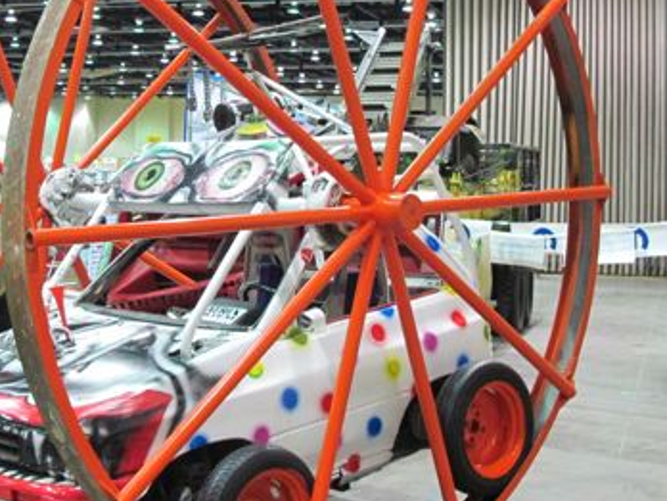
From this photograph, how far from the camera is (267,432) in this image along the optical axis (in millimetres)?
4614

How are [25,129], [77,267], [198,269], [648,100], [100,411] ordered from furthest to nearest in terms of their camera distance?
[648,100], [77,267], [198,269], [100,411], [25,129]

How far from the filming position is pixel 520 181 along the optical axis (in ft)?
46.4

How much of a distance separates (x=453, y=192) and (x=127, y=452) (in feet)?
26.5

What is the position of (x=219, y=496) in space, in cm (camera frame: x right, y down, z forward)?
(-43, 90, 420)

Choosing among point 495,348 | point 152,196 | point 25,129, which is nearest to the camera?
point 25,129

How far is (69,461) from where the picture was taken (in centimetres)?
366

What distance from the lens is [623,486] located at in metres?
6.73

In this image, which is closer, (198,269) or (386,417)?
(386,417)

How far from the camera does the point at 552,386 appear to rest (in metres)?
5.74

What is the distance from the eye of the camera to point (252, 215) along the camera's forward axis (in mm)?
4209

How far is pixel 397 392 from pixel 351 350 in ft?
2.51

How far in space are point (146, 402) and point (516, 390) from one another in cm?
212

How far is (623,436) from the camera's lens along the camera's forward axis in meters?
8.03

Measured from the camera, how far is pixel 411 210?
187 inches

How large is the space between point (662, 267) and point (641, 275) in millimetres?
374

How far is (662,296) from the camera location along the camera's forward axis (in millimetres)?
17345

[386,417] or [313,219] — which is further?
[386,417]

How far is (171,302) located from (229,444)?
1644 millimetres

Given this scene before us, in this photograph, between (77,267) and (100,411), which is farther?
(77,267)

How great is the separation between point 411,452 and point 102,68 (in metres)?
38.2

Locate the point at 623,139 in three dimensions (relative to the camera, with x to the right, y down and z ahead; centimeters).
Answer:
(478, -187, 1920)

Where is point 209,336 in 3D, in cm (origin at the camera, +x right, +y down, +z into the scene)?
(-54, 37, 486)
